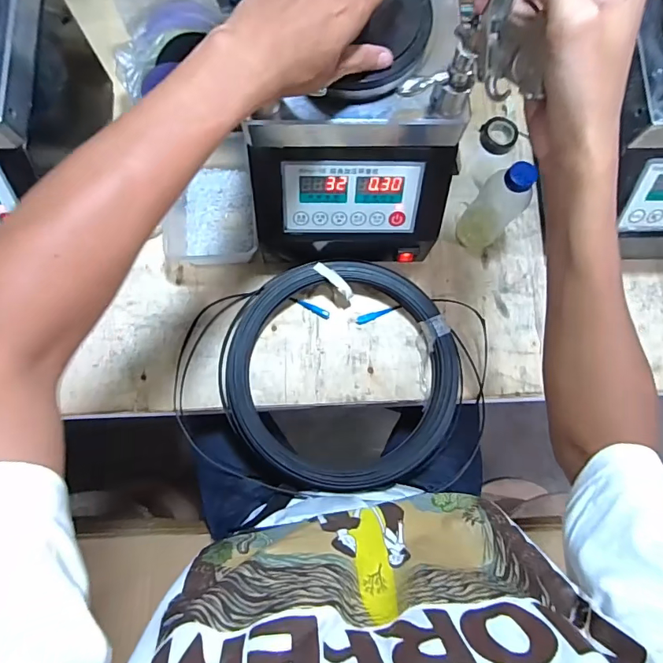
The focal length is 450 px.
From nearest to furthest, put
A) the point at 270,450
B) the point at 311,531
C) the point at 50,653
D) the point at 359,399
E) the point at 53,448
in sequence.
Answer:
the point at 50,653 < the point at 53,448 < the point at 311,531 < the point at 270,450 < the point at 359,399

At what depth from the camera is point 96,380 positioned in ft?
1.990

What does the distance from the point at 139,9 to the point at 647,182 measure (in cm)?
66.1

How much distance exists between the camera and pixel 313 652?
0.710 ft

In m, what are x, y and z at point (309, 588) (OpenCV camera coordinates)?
(-0.012, 0.146, 0.257)

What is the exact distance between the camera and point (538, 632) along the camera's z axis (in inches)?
9.21

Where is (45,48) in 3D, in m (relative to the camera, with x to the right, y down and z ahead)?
(-0.362, -0.358, 0.573)

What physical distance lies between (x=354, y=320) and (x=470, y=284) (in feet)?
0.576

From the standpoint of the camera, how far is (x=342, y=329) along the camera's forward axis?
0.630m

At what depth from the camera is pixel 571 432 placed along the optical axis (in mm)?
374

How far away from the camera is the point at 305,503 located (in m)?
0.545

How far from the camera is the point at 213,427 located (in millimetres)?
711

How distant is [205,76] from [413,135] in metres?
0.442

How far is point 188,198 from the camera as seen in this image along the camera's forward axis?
0.642m

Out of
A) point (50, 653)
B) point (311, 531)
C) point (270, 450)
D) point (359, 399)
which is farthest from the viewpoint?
point (359, 399)

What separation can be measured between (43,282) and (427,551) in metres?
0.335

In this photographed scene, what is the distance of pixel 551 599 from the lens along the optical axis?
0.292m

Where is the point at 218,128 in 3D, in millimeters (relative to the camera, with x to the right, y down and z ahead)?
(-75, -135, 303)

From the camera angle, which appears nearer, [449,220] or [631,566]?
[631,566]

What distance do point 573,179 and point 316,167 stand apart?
26.7cm

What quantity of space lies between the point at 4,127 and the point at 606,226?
523 millimetres

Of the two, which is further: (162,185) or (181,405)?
(181,405)

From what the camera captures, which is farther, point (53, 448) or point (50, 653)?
point (53, 448)
